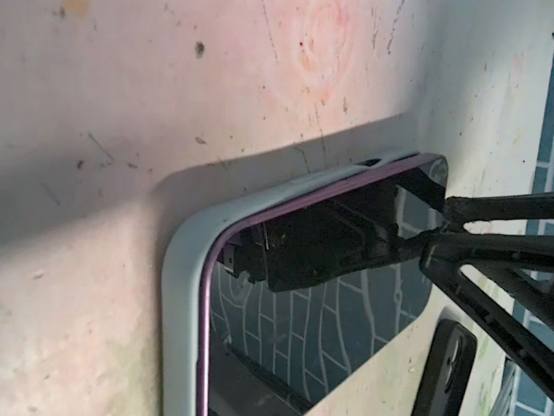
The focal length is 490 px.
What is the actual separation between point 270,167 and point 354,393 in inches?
5.17

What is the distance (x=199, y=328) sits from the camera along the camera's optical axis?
0.12 meters

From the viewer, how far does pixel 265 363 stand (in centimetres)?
14.3

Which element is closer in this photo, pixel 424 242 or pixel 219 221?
pixel 219 221

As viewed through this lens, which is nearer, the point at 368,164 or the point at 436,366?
the point at 368,164

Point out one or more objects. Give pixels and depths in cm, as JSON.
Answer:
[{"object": "grey case", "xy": [180, 304], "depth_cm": 11.4}]

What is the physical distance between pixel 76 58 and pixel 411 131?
173 millimetres

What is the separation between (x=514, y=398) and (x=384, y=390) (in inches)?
20.85

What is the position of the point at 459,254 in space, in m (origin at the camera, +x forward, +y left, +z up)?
(0.190, -0.069, -0.017)

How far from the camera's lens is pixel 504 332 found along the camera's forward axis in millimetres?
205

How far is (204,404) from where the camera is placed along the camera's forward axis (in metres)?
0.12

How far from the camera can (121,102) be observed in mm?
99

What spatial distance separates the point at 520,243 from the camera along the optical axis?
181 mm

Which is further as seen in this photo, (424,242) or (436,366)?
(436,366)

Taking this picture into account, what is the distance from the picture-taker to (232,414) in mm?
133

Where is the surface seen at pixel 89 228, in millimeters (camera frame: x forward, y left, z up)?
(99, 39, -4)

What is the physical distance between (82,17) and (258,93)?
55mm

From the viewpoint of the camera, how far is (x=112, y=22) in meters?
0.10
